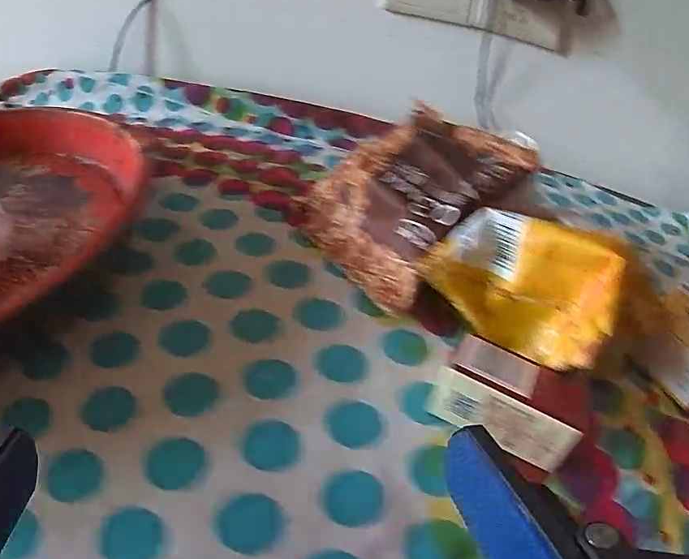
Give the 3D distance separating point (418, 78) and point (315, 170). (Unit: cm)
About 17cm, straight-line.

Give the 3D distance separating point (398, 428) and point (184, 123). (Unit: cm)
About 36cm, straight-line.

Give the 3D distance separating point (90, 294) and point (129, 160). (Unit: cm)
About 11cm, straight-line.

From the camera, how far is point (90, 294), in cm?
23cm, roughly.

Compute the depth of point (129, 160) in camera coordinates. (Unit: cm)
I'd say 30cm.

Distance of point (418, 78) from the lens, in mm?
About 465mm from the camera.

